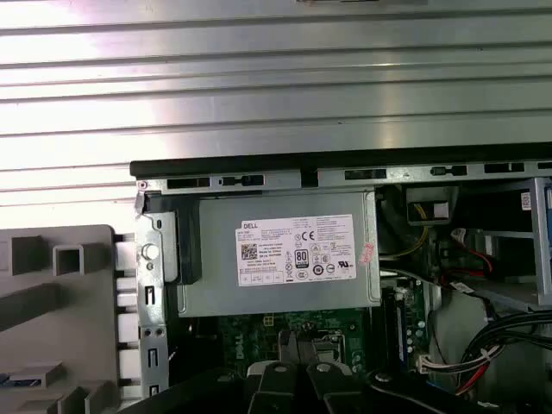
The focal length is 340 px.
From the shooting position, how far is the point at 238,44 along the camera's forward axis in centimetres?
38.6

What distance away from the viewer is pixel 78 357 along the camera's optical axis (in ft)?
1.20

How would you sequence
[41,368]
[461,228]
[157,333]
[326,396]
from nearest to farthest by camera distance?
1. [326,396]
2. [157,333]
3. [461,228]
4. [41,368]

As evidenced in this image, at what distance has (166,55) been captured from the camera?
385 mm

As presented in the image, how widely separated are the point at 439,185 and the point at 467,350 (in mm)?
197

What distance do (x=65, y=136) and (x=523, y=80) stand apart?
0.53 meters

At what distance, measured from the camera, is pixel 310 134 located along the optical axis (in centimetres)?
38.6

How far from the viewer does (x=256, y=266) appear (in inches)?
8.81

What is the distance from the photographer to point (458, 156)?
21.7 centimetres

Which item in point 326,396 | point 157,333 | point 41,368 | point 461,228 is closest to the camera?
point 326,396

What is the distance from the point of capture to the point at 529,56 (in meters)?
0.39

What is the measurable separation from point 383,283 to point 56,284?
1.159 ft

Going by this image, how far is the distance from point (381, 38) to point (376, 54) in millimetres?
20

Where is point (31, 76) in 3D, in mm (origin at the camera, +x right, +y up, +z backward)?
(-275, 153, -382)

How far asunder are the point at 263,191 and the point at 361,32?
278 mm

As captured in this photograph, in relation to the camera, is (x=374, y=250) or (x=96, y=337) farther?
(x=96, y=337)

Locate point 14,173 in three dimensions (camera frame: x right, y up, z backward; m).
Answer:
(-0.292, 0.043, -0.379)

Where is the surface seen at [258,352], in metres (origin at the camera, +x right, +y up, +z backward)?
(-0.017, -0.149, -0.361)

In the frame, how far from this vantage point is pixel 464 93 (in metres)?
0.39

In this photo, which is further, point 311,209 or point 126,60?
point 126,60

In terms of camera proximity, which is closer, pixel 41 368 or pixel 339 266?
pixel 339 266

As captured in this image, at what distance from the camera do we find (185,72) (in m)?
0.39

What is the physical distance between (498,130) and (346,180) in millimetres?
282
